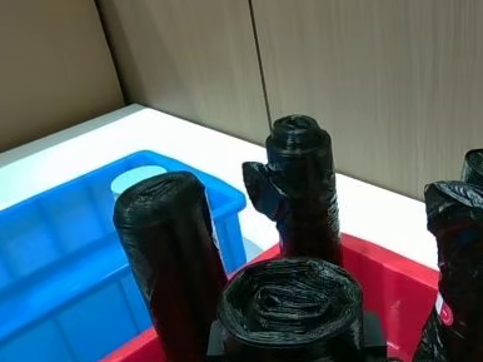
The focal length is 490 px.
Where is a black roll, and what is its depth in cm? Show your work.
Position in the image: (290, 311)
Endpoints: (226, 351), (361, 345)
Size in pixels = √((361 - 226)² + (351 - 345)²) = 135 px
Real size ≈ 3.9 cm
Distance = focal length × real size / size in pixels = 490 × 3.9 / 135 = 14.2 cm
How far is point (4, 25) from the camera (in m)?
0.75
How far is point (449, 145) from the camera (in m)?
0.45
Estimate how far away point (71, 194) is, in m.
0.47
